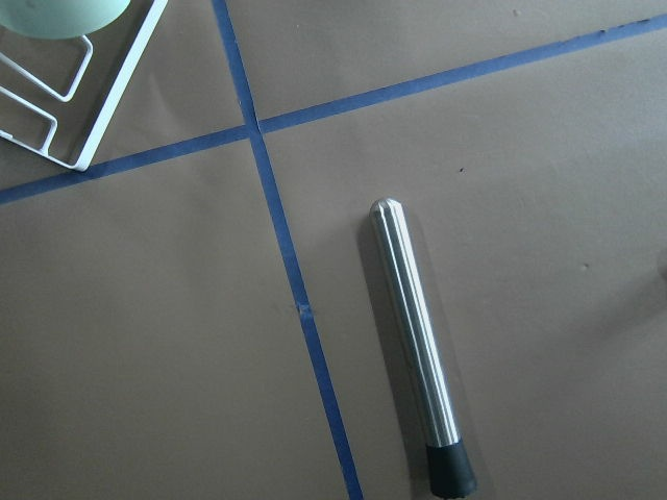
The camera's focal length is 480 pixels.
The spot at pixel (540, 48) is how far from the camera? That's 35.0 centimeters.
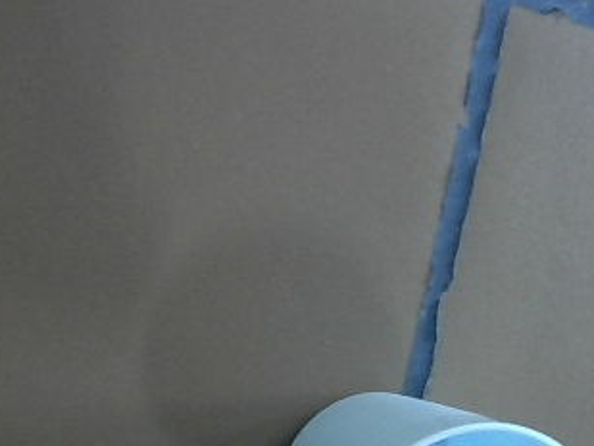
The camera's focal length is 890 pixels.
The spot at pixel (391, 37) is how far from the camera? That's 27.9 centimeters.
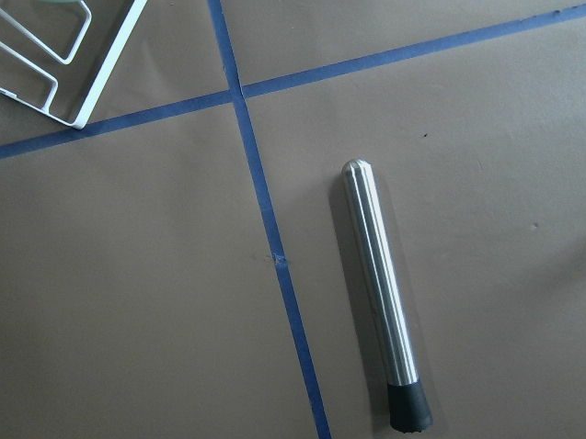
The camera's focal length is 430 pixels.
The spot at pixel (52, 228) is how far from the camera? That's 32.8 centimeters.
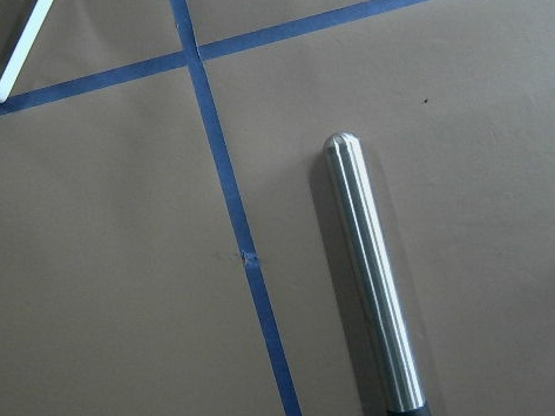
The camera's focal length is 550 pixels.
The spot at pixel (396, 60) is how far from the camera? That's 34.5 centimeters.
